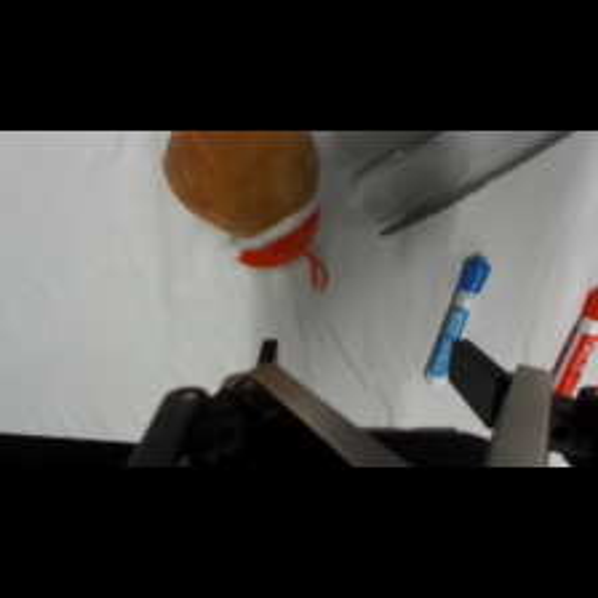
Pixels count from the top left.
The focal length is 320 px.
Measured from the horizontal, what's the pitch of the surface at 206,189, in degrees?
17
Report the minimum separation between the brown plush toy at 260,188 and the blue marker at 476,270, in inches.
4.4
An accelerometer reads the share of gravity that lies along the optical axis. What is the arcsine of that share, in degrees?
71
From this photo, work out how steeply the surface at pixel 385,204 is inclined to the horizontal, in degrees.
0
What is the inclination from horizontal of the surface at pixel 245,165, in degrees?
15
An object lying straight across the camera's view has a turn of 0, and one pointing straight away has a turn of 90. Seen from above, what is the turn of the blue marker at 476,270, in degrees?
79
